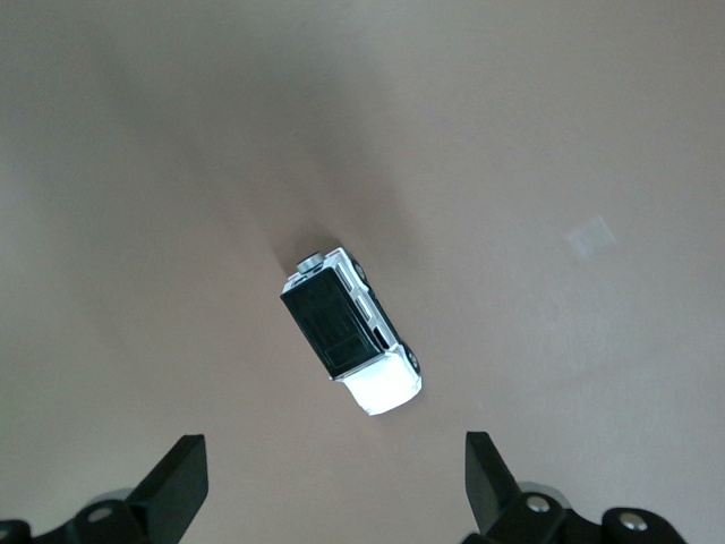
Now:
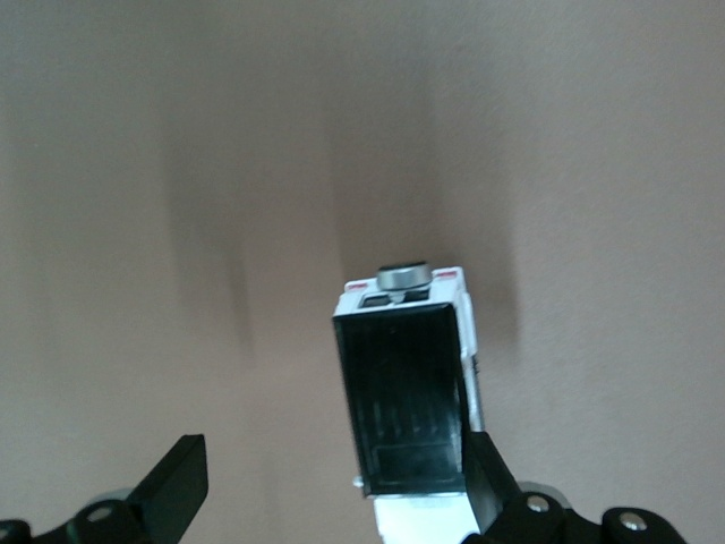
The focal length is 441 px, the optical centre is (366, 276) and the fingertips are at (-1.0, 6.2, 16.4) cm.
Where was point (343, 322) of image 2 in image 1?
[285, 296]
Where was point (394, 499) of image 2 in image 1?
[350, 375]
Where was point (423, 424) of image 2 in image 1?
[342, 330]
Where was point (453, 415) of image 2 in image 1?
[354, 318]
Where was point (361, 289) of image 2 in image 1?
[293, 279]
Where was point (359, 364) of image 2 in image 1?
[301, 313]
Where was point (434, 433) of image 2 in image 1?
[349, 331]
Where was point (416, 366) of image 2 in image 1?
[327, 303]
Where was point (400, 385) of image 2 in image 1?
[324, 315]
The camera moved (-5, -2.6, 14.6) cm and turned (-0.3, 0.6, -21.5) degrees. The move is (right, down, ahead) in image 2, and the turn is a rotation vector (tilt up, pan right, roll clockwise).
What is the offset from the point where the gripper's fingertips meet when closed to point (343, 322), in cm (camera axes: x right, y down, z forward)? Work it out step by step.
In image 1: (285, 296)
Lens distortion: small
Without the rotation = (285, 296) rotated by (0.3, -0.6, 21.5) degrees = (279, 262)
Parallax in x = 279 - 343 = -64 px
Pixels from centre = 279 - 366 = -87 px
Depth = (focal length * move right - pixels from centre * move ahead) / parallax = (441 * (-5) - (-87) * 14.6) / (-64) = (-2205 - (-1270.2)) / (-64) = -934.8 / (-64) = 14.6 cm
Right of the camera = (x - centre x) * depth / focal length = (343 - 366) * 14.6 / 441 = -0.8 cm
Down from the camera = (y - centre y) * depth / focal length = (322 - 276) * 14.6 / 441 = 1.5 cm
From the fingertips = (right, down, depth) - fingertips = (-0.8, 1.5, 14.6) - (-1.0, 6.2, 16.4) = (0.2, -4.7, -1.8) cm
Between the fingers? no
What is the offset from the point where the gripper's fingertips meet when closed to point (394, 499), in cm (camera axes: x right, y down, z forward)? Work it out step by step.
In image 1: (350, 375)
Lens distortion: small
Without the rotation = (350, 375) rotated by (0.3, -0.6, 21.5) degrees = (311, 359)
Parallax in y = 359 - 499 = -140 px
Pixels from centre = 359 - 276 = 83 px
Depth = (focal length * move down - pixels from centre * move ahead) / parallax = (441 * (-2.6) - 83 * 14.6) / (-140) = (-1146.6 - 1211.8) / (-140) = -2358.4 / (-140) = 16.8 cm
Right of the camera = (x - centre x) * depth / focal length = (394 - 366) * 16.8 / 441 = 1.1 cm
Down from the camera = (y - centre y) * depth / focal length = (499 - 276) * 16.8 / 441 = 8.5 cm
From the fingertips = (right, down, depth) - fingertips = (1.1, 8.5, 16.8) - (-1.0, 6.2, 16.4) = (2.1, 2.3, 0.4) cm
Between the fingers? no
